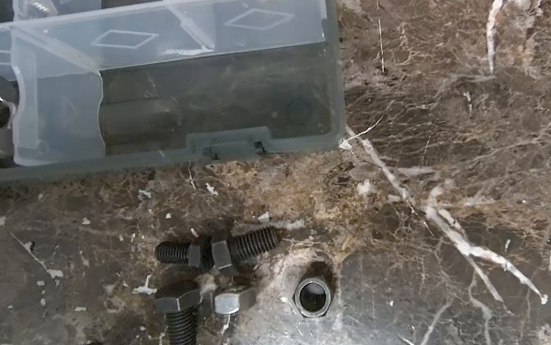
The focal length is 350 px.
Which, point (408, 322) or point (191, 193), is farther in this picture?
point (191, 193)

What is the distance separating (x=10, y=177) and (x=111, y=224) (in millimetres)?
56

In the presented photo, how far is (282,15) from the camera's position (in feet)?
0.592

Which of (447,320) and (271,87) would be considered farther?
(271,87)

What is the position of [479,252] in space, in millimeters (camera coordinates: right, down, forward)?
(116, 43, 181)

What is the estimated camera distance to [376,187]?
0.199 metres

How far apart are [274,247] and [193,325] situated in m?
0.062

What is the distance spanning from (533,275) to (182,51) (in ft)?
0.770

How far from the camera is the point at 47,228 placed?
24.8 centimetres

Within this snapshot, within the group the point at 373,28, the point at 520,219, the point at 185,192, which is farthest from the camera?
the point at 185,192

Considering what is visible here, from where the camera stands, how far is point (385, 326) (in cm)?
19.1

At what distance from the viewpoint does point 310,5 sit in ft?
0.561

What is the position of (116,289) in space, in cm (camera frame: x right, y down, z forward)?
(-9.1, 6.5, 23.3)

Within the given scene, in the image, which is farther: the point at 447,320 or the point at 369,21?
the point at 369,21

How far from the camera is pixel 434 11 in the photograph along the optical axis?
0.198 meters

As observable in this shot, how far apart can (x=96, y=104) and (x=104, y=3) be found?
0.064m

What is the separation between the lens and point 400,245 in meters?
0.192

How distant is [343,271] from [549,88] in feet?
0.515

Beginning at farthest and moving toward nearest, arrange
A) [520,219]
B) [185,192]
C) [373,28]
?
[185,192] → [373,28] → [520,219]

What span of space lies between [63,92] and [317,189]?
5.65 inches

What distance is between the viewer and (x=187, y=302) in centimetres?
20.2

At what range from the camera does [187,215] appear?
22.6 centimetres

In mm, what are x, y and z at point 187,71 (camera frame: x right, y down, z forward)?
(-51, -59, 233)
